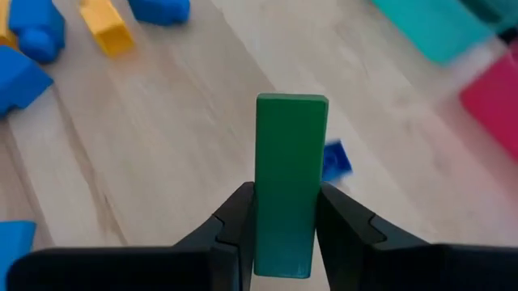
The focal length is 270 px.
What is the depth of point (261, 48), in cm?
29.2
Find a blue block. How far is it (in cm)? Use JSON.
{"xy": [160, 12], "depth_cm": 27.6}
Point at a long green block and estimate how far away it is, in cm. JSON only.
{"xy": [292, 114], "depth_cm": 8.6}
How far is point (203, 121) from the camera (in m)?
0.254
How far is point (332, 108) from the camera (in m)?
0.275
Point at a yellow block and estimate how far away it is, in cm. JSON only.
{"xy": [105, 23], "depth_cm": 24.7}
